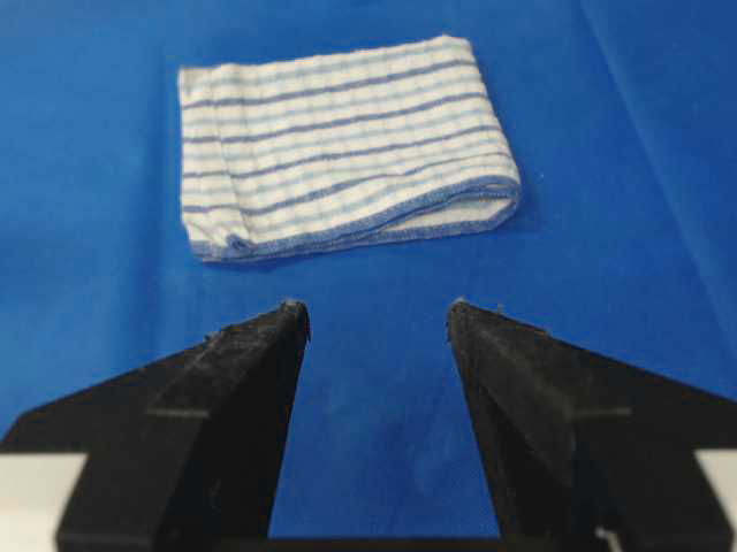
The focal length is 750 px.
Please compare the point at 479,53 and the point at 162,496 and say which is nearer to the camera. The point at 162,496.
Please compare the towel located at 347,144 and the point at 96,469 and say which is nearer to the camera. The point at 96,469.
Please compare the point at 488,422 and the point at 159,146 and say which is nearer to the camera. The point at 488,422.
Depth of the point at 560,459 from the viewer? 0.090 metres.
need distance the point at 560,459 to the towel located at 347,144 0.361 metres.
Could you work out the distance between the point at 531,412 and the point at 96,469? 0.055 metres.
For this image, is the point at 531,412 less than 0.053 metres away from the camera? No.
